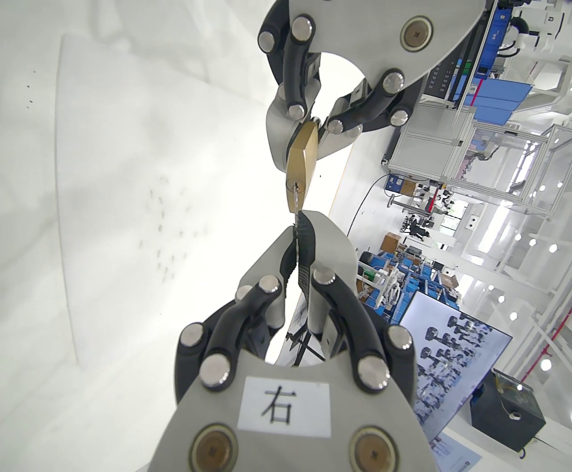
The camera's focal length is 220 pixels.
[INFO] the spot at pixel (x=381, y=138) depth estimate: 2702 mm.
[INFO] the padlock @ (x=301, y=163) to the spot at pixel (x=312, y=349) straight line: 3361 mm.
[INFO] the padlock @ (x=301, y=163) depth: 144 mm.
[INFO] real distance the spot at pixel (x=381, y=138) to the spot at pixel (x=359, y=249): 2105 mm.
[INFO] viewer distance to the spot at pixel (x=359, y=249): 4091 mm.
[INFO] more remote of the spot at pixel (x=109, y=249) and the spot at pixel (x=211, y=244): The spot at pixel (x=211, y=244).
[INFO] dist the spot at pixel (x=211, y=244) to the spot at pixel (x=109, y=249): 111 mm.
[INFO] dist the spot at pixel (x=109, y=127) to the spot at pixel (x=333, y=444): 228 mm.
